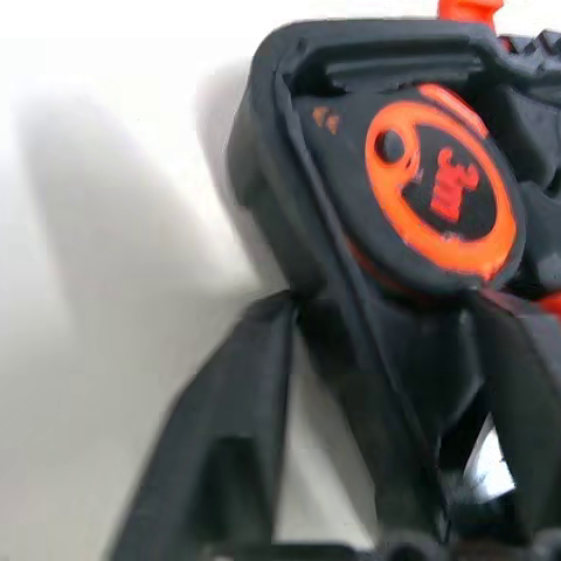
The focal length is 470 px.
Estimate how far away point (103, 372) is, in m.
0.090
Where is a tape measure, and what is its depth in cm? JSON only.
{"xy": [420, 181], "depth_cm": 10.8}
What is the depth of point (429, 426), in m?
0.092
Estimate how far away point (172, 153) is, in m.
0.111
